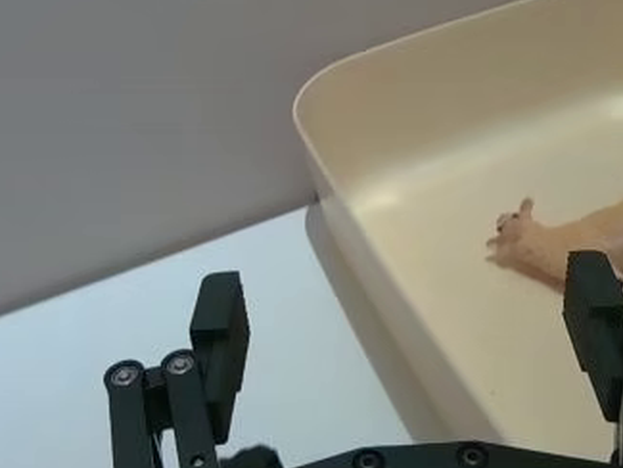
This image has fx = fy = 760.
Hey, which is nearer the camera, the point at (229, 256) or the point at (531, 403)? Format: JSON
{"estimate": "point at (531, 403)"}
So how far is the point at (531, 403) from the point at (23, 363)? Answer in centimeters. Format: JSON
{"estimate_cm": 21.4}
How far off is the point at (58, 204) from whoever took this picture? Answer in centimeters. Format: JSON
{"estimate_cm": 37.5}
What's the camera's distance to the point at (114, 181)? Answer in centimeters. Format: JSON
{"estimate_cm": 37.9}
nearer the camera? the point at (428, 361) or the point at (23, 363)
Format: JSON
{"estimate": "point at (428, 361)"}
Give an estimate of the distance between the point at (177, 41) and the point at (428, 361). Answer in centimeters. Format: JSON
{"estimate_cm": 18.9}
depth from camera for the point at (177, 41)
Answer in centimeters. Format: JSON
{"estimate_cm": 34.6}
